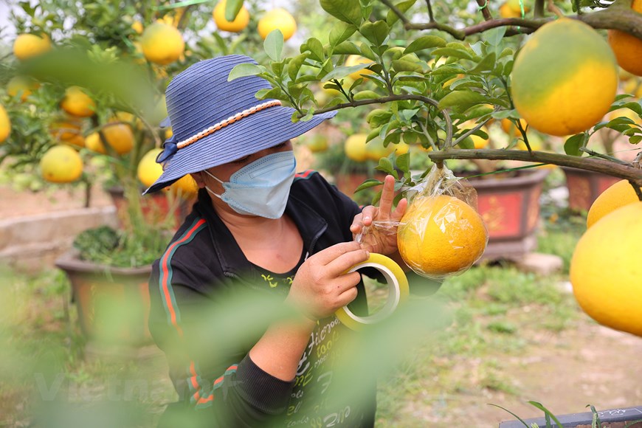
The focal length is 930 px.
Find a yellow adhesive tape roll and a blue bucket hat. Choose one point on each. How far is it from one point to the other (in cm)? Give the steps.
Yellow adhesive tape roll: pixel (393, 291), depth: about 137.3 cm
Blue bucket hat: pixel (221, 119), depth: about 170.8 cm
Gap across the image: about 41.0 cm
Depth gap = 170.8 - 137.3 = 33.5 cm
Distance = sqrt(gap across the image^2 + depth gap^2) = sqrt(41.0^2 + 33.5^2) = 52.9 cm
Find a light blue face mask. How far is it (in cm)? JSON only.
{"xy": [260, 186], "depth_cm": 176.0}
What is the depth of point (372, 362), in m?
1.060
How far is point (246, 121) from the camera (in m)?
1.699
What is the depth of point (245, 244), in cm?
184.8
